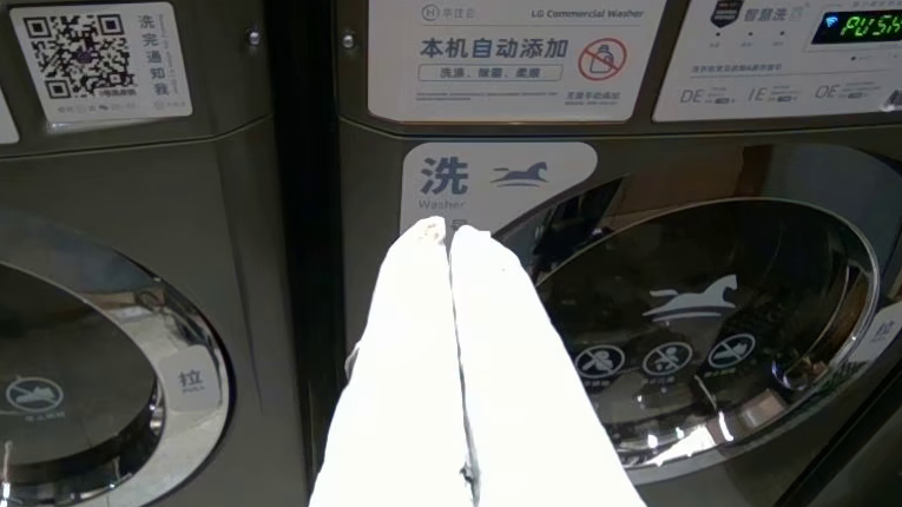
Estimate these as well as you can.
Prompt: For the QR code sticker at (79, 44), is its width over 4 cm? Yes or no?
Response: Yes.

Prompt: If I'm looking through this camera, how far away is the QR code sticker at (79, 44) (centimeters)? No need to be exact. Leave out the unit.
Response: 50

